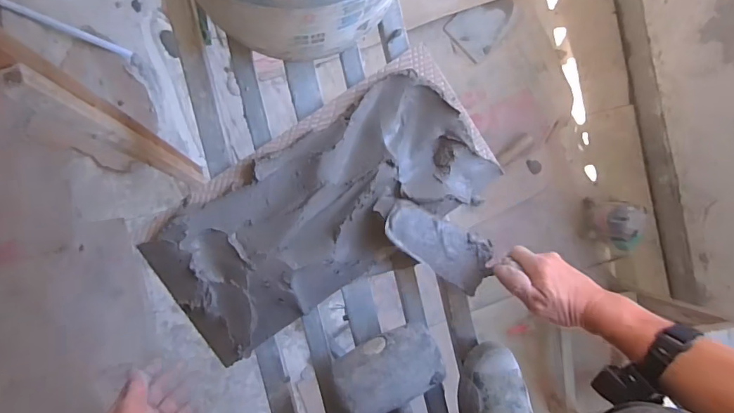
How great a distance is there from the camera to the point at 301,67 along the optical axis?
593mm

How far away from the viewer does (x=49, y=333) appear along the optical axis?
114.3 centimetres

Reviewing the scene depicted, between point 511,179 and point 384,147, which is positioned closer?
point 384,147

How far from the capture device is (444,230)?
23.20 inches

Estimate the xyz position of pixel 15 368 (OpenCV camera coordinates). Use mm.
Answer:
(-846, 391, 1125)

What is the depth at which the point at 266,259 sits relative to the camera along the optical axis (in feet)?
1.85

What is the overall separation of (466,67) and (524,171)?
0.32 metres

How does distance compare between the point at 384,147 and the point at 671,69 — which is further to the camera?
the point at 671,69

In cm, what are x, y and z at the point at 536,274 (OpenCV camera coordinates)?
(19.4, 7.8, 53.4)

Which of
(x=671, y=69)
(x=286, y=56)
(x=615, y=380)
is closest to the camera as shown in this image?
(x=615, y=380)

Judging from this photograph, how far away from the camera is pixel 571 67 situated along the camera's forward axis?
4.186 ft

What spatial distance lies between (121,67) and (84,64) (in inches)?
3.36

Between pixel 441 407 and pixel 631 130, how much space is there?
1.09m

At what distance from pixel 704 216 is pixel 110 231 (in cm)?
150.8

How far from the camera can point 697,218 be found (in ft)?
3.97

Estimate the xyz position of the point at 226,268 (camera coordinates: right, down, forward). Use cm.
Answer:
(-17.1, 7.6, 56.7)

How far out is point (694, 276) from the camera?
4.108ft

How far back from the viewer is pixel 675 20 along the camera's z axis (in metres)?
1.14

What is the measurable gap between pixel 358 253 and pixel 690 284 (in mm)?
1132

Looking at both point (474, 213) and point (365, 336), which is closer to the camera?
point (365, 336)

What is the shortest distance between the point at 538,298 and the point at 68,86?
57.7cm

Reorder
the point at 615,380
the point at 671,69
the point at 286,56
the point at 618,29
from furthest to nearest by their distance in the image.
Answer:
the point at 618,29
the point at 671,69
the point at 286,56
the point at 615,380

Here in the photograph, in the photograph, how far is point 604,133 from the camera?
1420 millimetres
